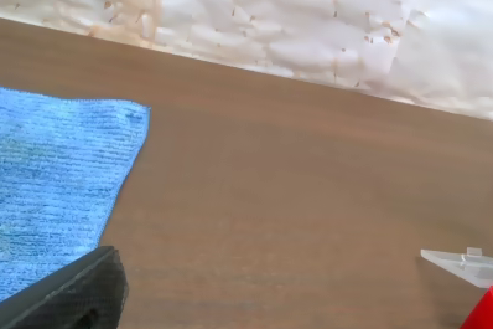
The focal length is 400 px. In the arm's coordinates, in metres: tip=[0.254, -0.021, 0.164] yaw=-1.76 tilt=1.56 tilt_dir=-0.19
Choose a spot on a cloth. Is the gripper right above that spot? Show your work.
Cloth: at (26, 154)
Spot straight below the gripper: below the image
Gap right in the image ≈ -0.206 m
Gap up in the image ≈ 0.198 m
Image right, in the arm's axes = (cos(yaw), sin(yaw)) = (cos(-1.76), sin(-1.76)) = (-0.188, -0.982)
Image up, in the arm's axes = (-sin(yaw), cos(yaw)) = (0.982, -0.188)
Move = gap right × image right + gap up × image up = -0.206 × (-0.188, -0.982) + 0.198 × (0.982, -0.188) = (0.233, 0.165) m
Goal = tip + move = (0.254, -0.021) + (0.233, 0.165) = (0.487, 0.144) m
Length of the move = √(0.233² + 0.165²) = 0.286 m
Lined up (within 0.02 m)? 0.286 ≥ 0.02, so no
